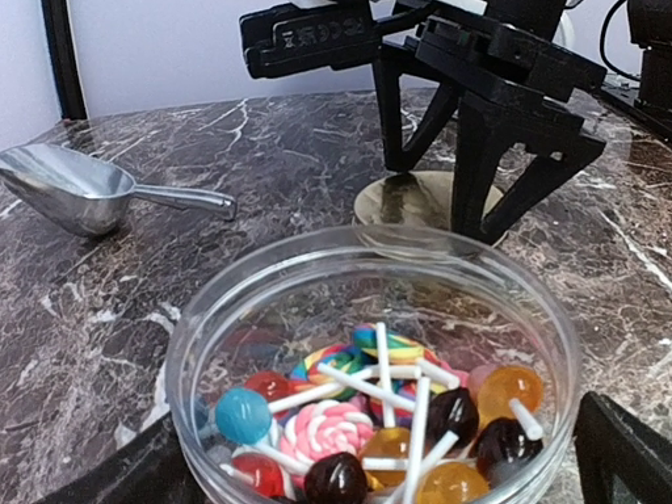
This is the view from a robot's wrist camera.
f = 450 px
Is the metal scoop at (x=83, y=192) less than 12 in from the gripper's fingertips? yes
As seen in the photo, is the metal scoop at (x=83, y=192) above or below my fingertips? above
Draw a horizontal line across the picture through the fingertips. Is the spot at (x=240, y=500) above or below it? below
